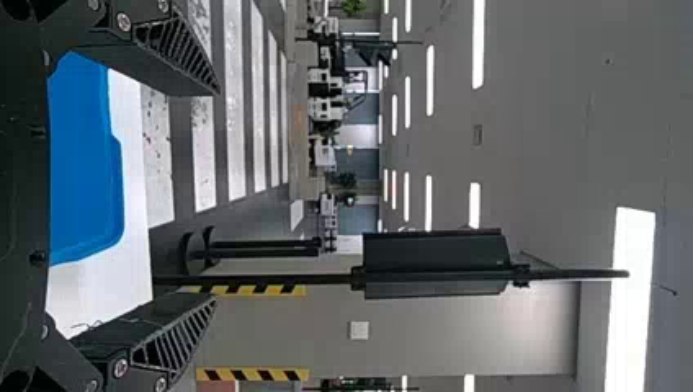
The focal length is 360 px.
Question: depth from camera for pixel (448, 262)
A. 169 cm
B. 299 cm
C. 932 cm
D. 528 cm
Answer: A.

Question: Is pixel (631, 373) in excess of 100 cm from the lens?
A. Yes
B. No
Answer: A.

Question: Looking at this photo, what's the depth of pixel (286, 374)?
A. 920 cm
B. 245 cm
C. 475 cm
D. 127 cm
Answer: B.

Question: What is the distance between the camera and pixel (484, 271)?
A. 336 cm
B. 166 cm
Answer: B.

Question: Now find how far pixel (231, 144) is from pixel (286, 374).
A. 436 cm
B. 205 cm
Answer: B.

